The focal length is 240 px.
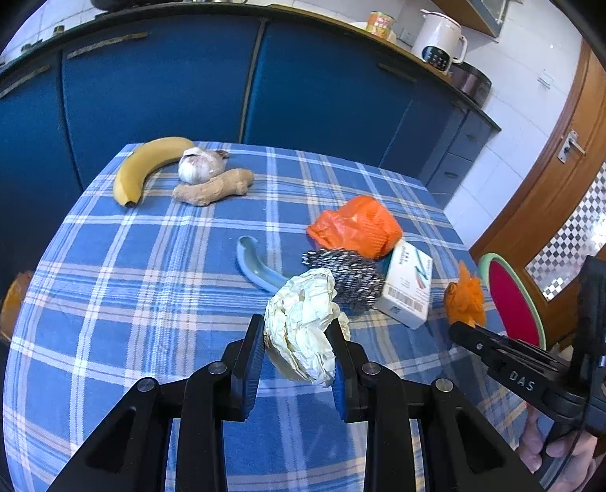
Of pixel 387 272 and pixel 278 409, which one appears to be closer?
pixel 278 409

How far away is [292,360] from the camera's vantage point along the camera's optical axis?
9.8cm

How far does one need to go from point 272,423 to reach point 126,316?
129 millimetres

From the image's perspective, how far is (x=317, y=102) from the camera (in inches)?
19.15

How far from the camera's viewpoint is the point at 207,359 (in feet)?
0.459

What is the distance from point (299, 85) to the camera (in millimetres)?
435

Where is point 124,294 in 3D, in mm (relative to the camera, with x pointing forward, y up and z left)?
(150, -36, 140)

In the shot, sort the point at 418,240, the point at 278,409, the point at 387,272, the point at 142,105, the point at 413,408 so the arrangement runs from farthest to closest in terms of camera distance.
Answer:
the point at 142,105 → the point at 418,240 → the point at 387,272 → the point at 278,409 → the point at 413,408

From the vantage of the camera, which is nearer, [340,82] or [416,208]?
[416,208]

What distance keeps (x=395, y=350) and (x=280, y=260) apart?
128mm

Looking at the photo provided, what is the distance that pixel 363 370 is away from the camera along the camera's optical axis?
74 mm

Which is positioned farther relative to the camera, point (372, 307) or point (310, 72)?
point (310, 72)

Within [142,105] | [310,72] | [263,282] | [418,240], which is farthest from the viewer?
[310,72]

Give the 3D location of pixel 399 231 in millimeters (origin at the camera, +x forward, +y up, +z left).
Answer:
(221, 15, -93)

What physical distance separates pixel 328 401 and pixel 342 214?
0.532 feet

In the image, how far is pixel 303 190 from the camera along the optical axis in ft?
0.961

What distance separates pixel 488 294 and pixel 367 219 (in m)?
0.228

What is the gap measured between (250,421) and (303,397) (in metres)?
0.039

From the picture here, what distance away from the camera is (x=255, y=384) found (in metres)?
0.080

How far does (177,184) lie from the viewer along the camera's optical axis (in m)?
0.251

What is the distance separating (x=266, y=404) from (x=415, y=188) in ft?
1.368

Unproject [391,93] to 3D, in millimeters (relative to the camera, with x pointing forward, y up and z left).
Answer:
(533, 420, -243)

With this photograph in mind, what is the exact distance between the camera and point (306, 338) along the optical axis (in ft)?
0.331
